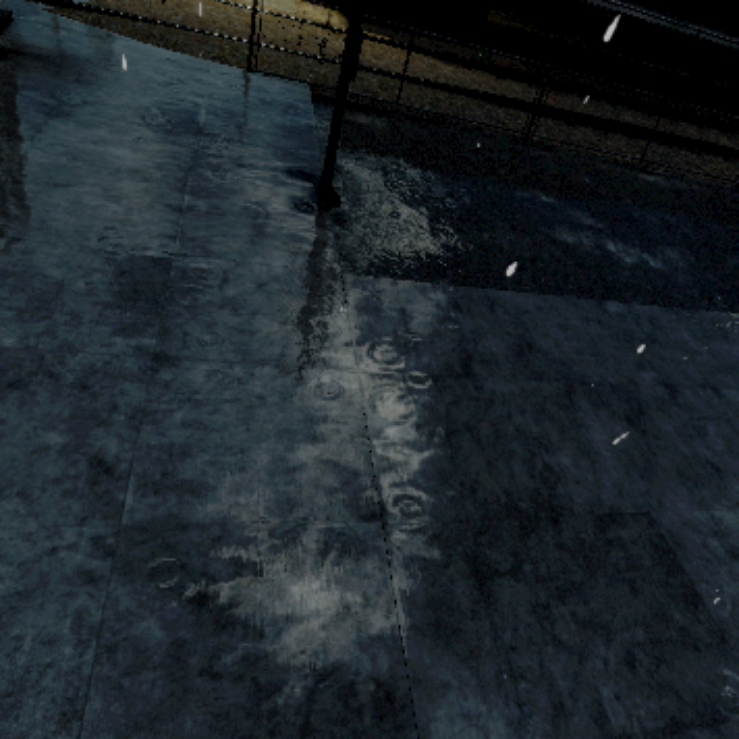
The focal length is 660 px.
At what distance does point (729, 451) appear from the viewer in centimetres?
465

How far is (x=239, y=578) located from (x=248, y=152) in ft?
16.2

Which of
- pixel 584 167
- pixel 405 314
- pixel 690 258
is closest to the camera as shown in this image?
pixel 405 314

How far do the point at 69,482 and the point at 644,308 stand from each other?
198 inches

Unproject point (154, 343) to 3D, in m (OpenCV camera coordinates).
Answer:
(-1.29, -0.18, 4.41)

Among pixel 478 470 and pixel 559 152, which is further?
pixel 559 152

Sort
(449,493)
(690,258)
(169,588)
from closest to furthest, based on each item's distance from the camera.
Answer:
(169,588) → (449,493) → (690,258)

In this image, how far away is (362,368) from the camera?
15.1 ft

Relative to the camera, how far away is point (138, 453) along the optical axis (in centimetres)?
371

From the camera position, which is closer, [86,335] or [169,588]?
[169,588]

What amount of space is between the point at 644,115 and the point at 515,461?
11.4m

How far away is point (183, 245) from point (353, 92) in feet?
16.4

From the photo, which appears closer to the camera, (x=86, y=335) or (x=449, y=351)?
(x=86, y=335)

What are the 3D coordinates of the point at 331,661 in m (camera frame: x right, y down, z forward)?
(-0.14, 1.26, 3.00)

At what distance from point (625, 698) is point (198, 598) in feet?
6.63

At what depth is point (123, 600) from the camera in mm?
3082

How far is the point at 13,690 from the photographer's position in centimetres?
275

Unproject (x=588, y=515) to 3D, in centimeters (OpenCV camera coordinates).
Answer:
(134, 88, 390)

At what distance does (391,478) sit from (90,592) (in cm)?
154

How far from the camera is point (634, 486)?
417 cm

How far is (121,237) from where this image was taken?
5.27 meters

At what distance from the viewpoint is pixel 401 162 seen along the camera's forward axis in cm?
829

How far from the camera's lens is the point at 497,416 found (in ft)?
14.7
